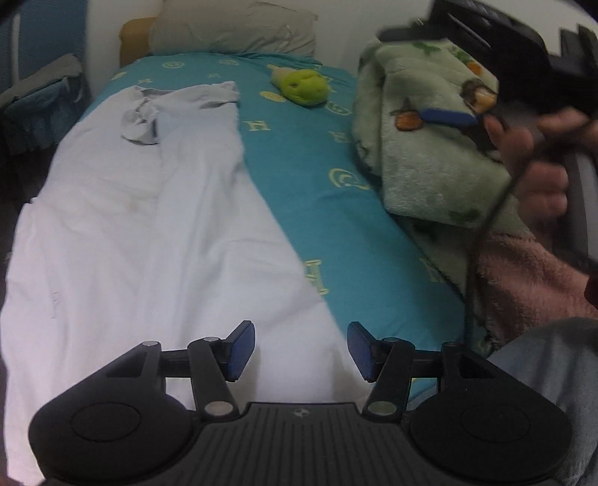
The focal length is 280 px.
teal bedsheet position in the image: (336, 209)
spatial distance point (506, 128) to point (283, 124): 42.7 cm
camera-to-green blanket near (422, 149) distance: 34.2 cm
sensor-to-point (414, 283) distance: 33.2 cm
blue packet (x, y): Blue packet not found
